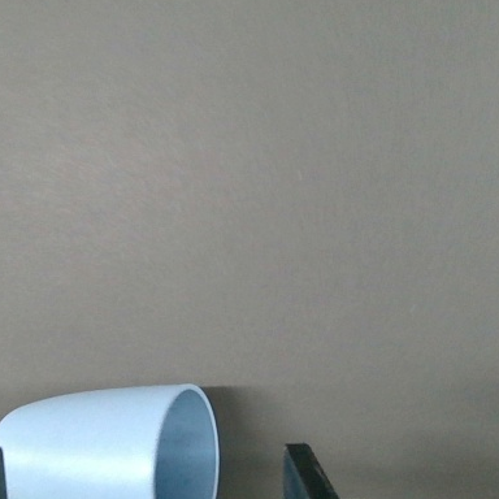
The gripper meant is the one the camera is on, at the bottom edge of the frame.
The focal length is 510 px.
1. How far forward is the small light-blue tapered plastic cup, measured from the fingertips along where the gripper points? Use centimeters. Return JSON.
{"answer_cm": 5.2}
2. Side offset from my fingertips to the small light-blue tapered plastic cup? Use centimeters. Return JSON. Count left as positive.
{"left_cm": 1.8}
